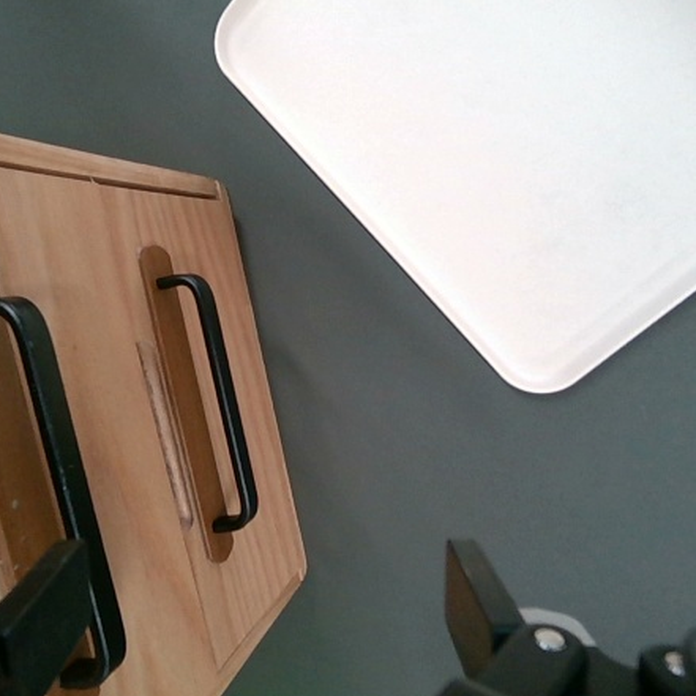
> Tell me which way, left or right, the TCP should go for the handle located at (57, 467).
Left
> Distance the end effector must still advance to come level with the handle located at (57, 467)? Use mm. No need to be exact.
About 88 mm
